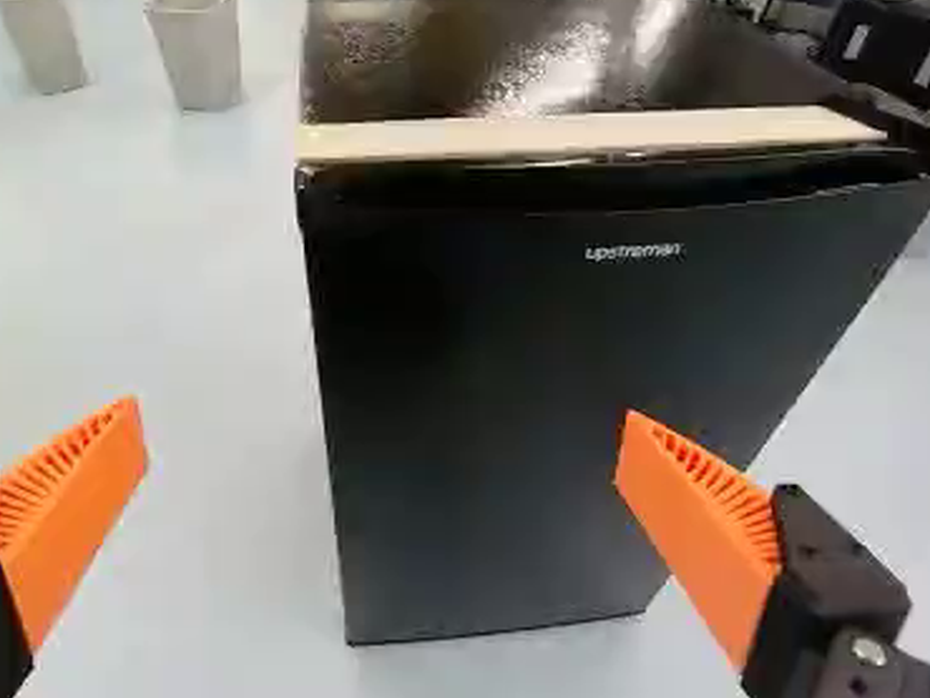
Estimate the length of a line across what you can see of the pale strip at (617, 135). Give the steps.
True size: about 42.2 cm
Edges: (297, 147), (867, 126)
Size in the image = sqrt((867 - 297)^2 + (147 - 126)^2) = 570 px
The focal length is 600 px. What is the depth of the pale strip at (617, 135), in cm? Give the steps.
Distance = focal length * true size / size in the image = 600 * 42.2 / 570 = 44.4 cm
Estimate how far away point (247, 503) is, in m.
1.04
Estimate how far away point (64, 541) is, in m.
0.13
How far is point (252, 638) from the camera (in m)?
0.87
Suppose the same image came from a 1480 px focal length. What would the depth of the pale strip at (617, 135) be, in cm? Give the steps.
Distance = focal length * true size / size in the image = 1480 * 42.2 / 570 = 109.6 cm
